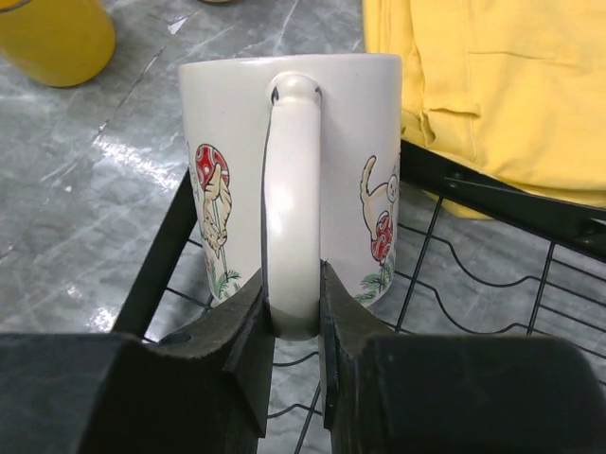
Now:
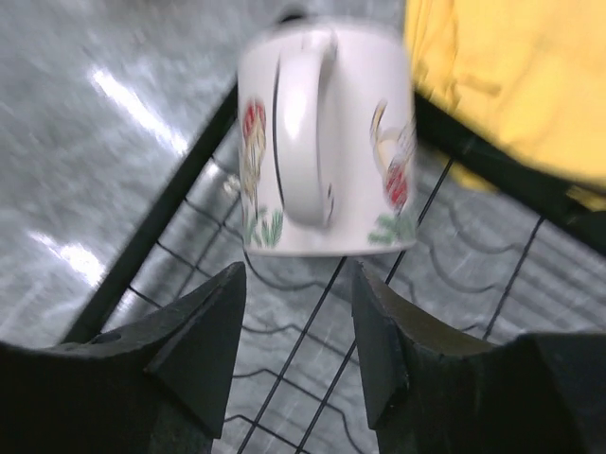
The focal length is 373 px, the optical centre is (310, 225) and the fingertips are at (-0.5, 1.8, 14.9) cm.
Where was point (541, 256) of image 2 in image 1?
[562, 279]
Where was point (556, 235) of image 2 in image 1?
[574, 255]
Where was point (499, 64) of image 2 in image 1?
[473, 83]
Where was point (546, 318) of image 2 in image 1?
[583, 347]
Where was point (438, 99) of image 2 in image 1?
[412, 135]
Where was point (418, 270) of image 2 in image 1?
[427, 317]
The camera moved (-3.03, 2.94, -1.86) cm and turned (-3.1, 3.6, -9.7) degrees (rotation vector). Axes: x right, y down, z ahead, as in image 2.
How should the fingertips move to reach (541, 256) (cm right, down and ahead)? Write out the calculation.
Same point in image 1: (562, 279)
Lens distortion: small
With the camera's turn undone = (562, 279) rotated by (3.1, -3.6, 9.7) degrees = (517, 295)
Parallax in y = 295 - 256 = 39 px
Pixels from centre = 295 - 225 = 70 px
Depth = (focal length × move down - pixels from centre × move ahead) / parallax = (373 × 2.94 - 70 × (-1.86)) / 39 = (1096.62 - (-130.2)) / 39 = 1226.82 / 39 = 31.5 cm
Right of the camera ≈ 19.7 cm
Down from the camera ≈ 2.7 cm
Offset = (right, down, depth) - fingertips = (19.7, 2.7, 31.5) - (-0.5, 1.8, 14.9) = (20.2, 0.9, 16.6) cm
Would the fingertips close on that exact spot? no
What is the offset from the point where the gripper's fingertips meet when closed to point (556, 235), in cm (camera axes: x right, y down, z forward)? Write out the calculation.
Same point in image 1: (574, 255)
Lens distortion: small
With the camera's turn undone = (574, 255) rotated by (3.1, -3.6, 9.7) degrees = (532, 274)
Parallax in y = 274 - 235 = 39 px
Pixels from centre = 274 - 225 = 49 px
Depth = (focal length × move down - pixels from centre × move ahead) / parallax = (373 × 2.94 - 49 × (-1.86)) / 39 = (1096.62 - (-91.14)) / 39 = 1187.76 / 39 = 30.5 cm
Right of the camera ≈ 20.4 cm
Down from the camera ≈ 0.9 cm
Offset = (right, down, depth) - fingertips = (20.4, 0.9, 30.5) - (-0.5, 1.8, 14.9) = (20.9, -0.9, 15.6) cm
Would the fingertips close on that exact spot? no
